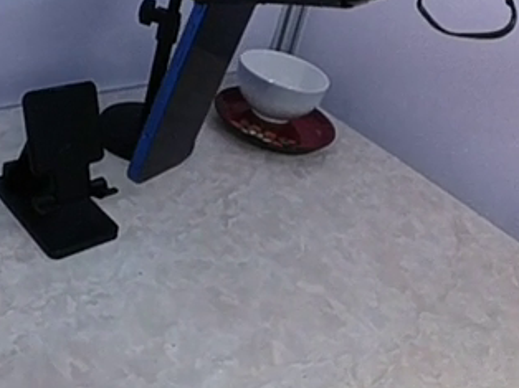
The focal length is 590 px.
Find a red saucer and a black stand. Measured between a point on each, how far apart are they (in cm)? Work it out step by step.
Red saucer: pixel (306, 136), depth ≈ 71.0 cm
Black stand: pixel (45, 187), depth ≈ 46.5 cm
Gap across the image ≈ 26.5 cm
Depth gap = 71.0 - 46.5 = 24.5 cm
Total distance = sqrt(gap across the image^2 + depth gap^2) = sqrt(26.5^2 + 24.5^2) = 36.1 cm
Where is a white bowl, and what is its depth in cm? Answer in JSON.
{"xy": [283, 88], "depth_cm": 68.0}
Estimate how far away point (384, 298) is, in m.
0.501
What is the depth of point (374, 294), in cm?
50.4
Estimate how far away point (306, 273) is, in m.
0.511
